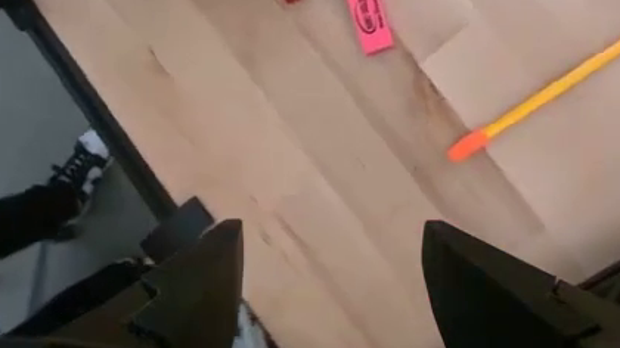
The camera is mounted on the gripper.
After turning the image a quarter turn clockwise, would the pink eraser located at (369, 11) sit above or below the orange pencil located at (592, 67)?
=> above
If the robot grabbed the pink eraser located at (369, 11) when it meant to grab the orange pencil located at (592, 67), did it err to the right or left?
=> left
